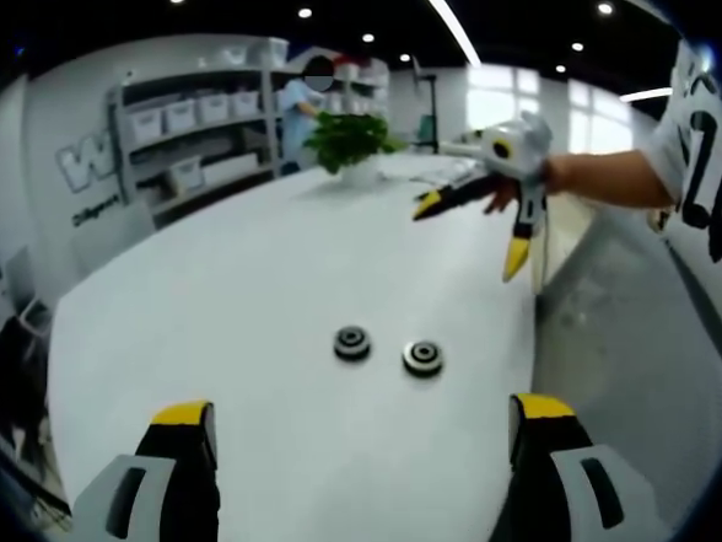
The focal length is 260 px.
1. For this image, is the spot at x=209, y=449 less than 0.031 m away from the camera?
No.
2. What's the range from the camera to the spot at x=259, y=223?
0.709 m.
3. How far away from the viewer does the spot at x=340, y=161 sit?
0.870 m.
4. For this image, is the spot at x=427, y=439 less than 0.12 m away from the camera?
No.
